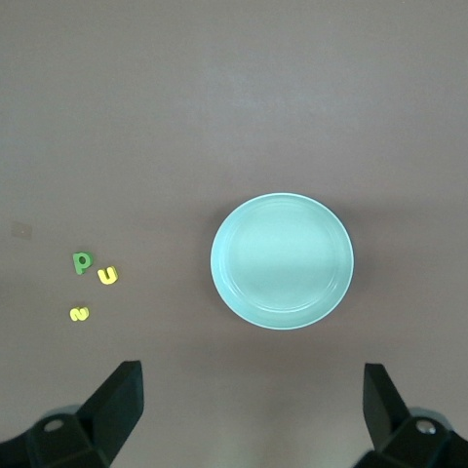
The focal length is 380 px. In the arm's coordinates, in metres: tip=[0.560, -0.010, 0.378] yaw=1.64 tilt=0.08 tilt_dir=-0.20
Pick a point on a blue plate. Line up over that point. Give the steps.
Blue plate: at (281, 253)
Spot straight below the gripper: (277, 226)
Gap right in the picture ≈ 0.004 m
Gap up in the picture ≈ -0.040 m
Picture right, in the arm's axes = (cos(yaw), sin(yaw)) = (cos(1.64), sin(1.64)) = (-0.069, 0.998)
Picture up, in the arm's axes = (-sin(yaw), cos(yaw)) = (-0.998, -0.069)
Move = gap right × picture right + gap up × picture up = 0.004 × (-0.069, 0.998) + (-0.040) × (-0.998, -0.069) = (0.040, 0.007) m
Goal = tip + move = (0.560, -0.010) + (0.040, 0.007) = (0.600, -0.003) m
Distance to move = √(0.040² + 0.007²) = 0.041 m
Lined up to begin with (within 0.02 m)? 0.041 ≥ 0.02, so no
